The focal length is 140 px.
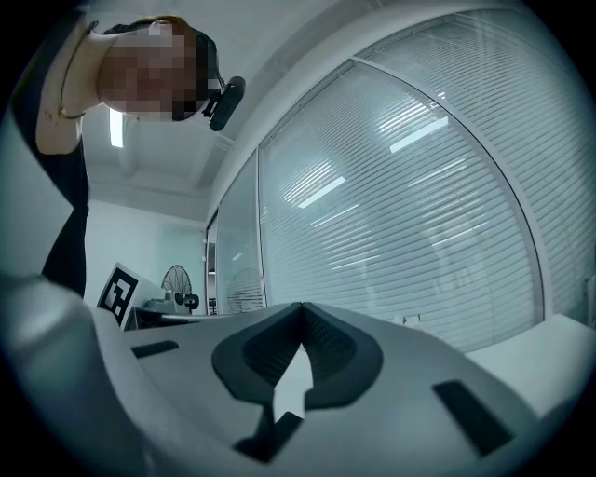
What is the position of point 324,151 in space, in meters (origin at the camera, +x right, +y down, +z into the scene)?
(0.123, -0.418, 0.632)

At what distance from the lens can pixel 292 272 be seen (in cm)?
64.7

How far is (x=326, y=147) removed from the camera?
62.7cm

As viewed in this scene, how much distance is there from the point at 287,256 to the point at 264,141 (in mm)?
1084

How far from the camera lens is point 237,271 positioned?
1.02 meters

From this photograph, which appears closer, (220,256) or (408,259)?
(408,259)

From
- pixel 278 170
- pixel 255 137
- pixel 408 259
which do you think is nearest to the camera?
pixel 408 259

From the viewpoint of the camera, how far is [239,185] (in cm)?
131.8

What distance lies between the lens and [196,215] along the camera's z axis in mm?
2541

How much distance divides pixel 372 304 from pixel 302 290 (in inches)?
11.72

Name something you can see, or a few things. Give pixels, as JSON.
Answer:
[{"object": "standing fan", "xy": [176, 284]}]

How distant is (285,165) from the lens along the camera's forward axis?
2.739 ft

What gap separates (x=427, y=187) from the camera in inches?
12.60

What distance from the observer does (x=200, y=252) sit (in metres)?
2.40

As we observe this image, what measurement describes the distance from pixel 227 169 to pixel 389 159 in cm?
212.1

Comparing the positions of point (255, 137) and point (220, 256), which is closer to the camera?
point (255, 137)

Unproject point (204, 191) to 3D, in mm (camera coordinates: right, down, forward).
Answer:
(-2123, -983, 2712)

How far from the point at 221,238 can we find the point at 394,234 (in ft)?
5.18
